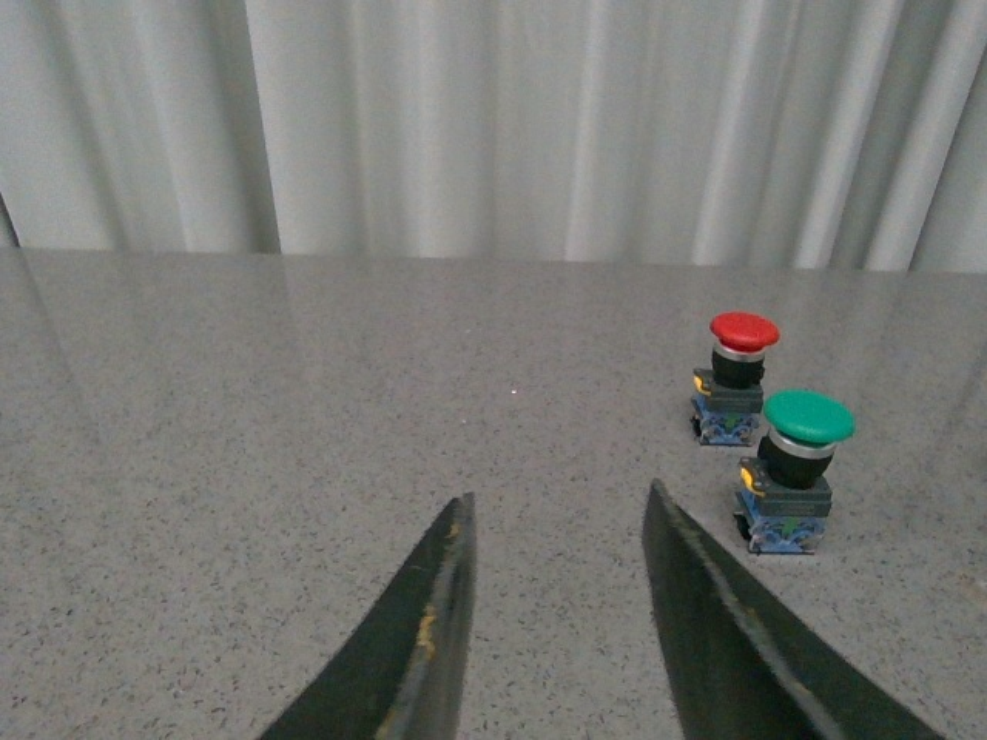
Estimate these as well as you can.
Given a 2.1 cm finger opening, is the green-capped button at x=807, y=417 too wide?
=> yes
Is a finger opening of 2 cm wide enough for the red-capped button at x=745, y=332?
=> no
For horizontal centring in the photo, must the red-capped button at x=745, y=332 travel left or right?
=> left
